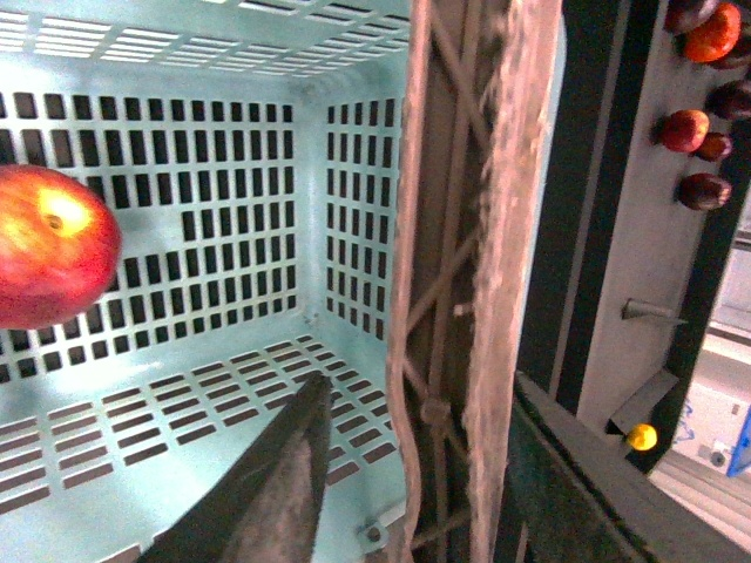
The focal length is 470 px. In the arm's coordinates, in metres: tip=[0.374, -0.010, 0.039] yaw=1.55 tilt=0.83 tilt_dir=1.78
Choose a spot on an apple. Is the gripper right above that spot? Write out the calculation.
Apple: at (61, 239)
Going straight down, the gripper lands at: (91, 226)
Gap right in the picture ≈ -0.015 m
Gap up in the picture ≈ -0.002 m
Picture right, in the arm's axes = (cos(yaw), sin(yaw)) = (cos(1.55), sin(1.55)) = (0.021, 1.000)
Picture up, in the arm's axes = (-sin(yaw), cos(yaw)) = (-1.000, 0.021)
Move = gap right × picture right + gap up × picture up = -0.015 × (0.021, 1.000) + (-0.002) × (-1.000, 0.021) = (0.002, -0.015) m
Goal = tip + move = (0.374, -0.010) + (0.002, -0.015) = (0.376, -0.025) m
Distance to move = √(0.002² + (-0.015)²) = 0.015 m
Lined up (within 0.02 m)? 0.015 < 0.02, so yes
